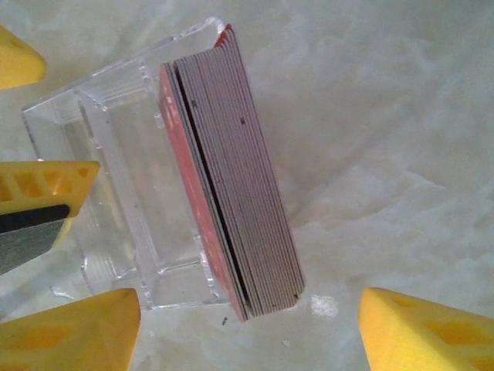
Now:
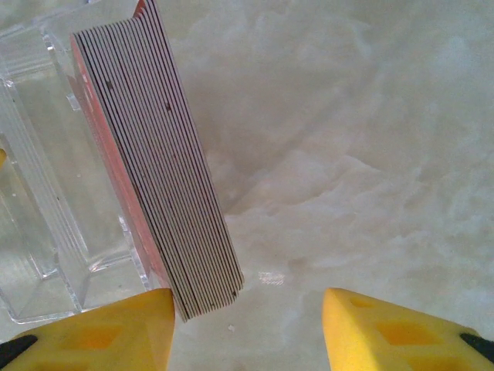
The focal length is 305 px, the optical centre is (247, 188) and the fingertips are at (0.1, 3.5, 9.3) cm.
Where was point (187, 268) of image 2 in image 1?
[253, 268]
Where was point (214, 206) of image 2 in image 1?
[280, 211]
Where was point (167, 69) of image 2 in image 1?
[243, 88]
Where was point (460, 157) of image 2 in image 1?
out of view
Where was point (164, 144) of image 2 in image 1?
[237, 153]
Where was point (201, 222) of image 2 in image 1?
[267, 225]
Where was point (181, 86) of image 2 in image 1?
[254, 102]
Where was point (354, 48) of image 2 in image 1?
[415, 65]
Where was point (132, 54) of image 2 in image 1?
[214, 77]
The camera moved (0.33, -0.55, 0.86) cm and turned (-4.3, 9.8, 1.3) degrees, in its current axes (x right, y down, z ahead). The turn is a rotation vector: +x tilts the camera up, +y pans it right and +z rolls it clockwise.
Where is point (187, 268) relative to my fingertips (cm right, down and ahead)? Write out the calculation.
In image 1: (253, 268)
Lens distortion: small
Without the rotation = (253, 268) rotated by (4.3, -9.8, -1.3) degrees = (202, 245)
Parallax in y = 245 - 268 = -23 px
Pixels from centre = 245 - 188 = 57 px
Depth = (focal length * move down - pixels from centre * move ahead) / parallax = (305 * (-0.55) - 57 * 0.86) / (-23) = (-167.75 - 49.02) / (-23) = -216.77 / (-23) = 9.4 cm
Right of the camera = (x - centre x) * depth / focal length = (187 - 247) * 9.4 / 305 = -1.8 cm
Down from the camera = (y - centre y) * depth / focal length = (268 - 188) * 9.4 / 305 = 2.5 cm
From the fingertips = (right, down, depth) - fingertips = (-1.8, 2.5, 9.4) - (0.1, 3.5, 9.3) = (-1.9, -1.0, 0.1) cm
Between the fingers? maybe
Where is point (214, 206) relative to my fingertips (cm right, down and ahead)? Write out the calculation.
In image 1: (280, 211)
Lens distortion: small
Without the rotation = (280, 211) rotated by (4.3, -9.8, -1.3) degrees = (228, 188)
Parallax in y = 188 - 206 = -18 px
Pixels from centre = 188 - 188 = 0 px
Depth = (focal length * move down - pixels from centre * move ahead) / parallax = (305 * (-0.55) - 0 * 0.86) / (-18) = (-167.75 - 0) / (-18) = -167.75 / (-18) = 9.3 cm
Right of the camera = (x - centre x) * depth / focal length = (214 - 247) * 9.3 / 305 = -1.0 cm
Down from the camera = (y - centre y) * depth / focal length = (206 - 188) * 9.3 / 305 = 0.5 cm
From the fingertips = (right, down, depth) - fingertips = (-1.0, 0.5, 9.3) - (0.1, 3.5, 9.3) = (-1.1, -3.0, 0.0) cm
Between the fingers? no
